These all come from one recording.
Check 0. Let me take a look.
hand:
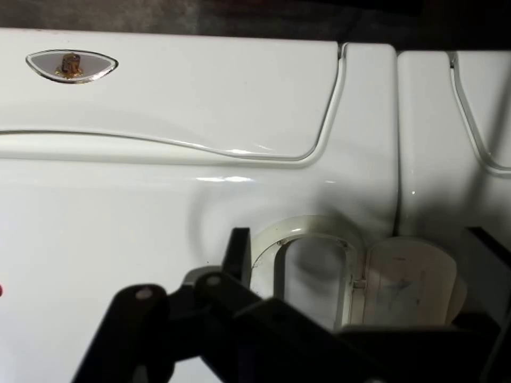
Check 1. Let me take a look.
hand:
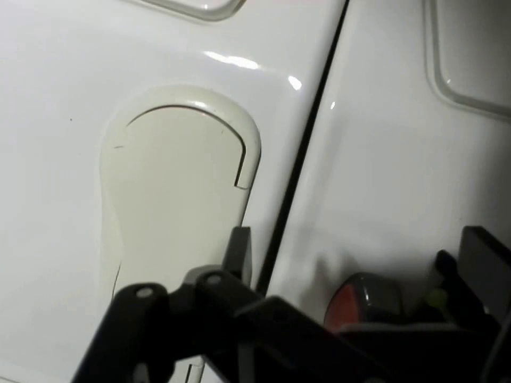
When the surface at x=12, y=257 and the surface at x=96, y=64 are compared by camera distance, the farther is the surface at x=12, y=257.
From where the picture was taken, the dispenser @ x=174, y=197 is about 361mm away.
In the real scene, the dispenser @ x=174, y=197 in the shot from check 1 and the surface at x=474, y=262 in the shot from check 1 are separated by 269mm, point to point.
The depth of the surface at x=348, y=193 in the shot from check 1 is 339mm.
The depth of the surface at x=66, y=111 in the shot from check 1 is 368mm.
